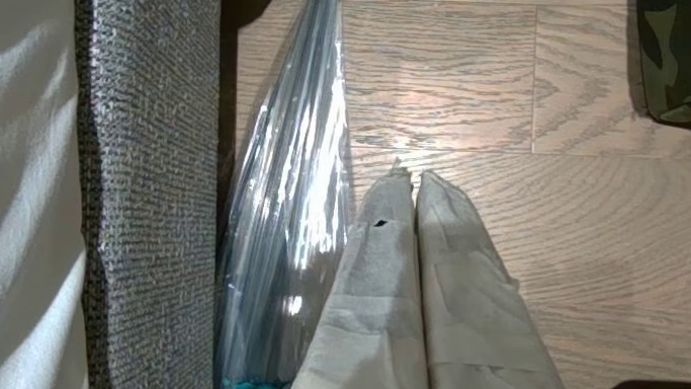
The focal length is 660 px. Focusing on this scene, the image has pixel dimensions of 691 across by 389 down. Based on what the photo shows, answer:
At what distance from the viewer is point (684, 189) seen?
58.1cm

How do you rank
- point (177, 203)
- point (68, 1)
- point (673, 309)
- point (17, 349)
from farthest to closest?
point (673, 309) > point (177, 203) > point (68, 1) > point (17, 349)

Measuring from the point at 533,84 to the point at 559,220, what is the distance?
124 millimetres

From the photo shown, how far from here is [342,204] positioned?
1.822ft

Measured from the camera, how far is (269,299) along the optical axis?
51.9cm

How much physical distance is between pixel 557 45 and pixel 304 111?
0.775ft

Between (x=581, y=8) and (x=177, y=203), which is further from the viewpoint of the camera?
(x=581, y=8)

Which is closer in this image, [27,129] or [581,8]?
[27,129]

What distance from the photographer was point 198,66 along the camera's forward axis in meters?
0.416

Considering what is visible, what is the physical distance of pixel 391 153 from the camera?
1.952 ft

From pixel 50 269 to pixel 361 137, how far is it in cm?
38.9

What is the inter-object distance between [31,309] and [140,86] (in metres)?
0.125

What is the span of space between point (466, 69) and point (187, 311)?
339 millimetres

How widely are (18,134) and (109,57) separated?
0.080 metres

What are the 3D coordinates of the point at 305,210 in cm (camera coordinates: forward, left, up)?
(53.4, 3.4, -1.3)

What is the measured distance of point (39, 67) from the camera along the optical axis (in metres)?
0.228

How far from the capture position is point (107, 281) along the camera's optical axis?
0.285m

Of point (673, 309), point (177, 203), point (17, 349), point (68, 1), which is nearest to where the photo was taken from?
point (17, 349)

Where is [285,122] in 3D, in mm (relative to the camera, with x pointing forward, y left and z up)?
(559, 51, 61)

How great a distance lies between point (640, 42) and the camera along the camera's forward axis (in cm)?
56.5

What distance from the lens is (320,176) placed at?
0.548 metres

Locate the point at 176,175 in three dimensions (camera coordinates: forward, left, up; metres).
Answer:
(0.366, 0.094, 0.010)

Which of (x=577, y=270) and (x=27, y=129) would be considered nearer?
(x=27, y=129)
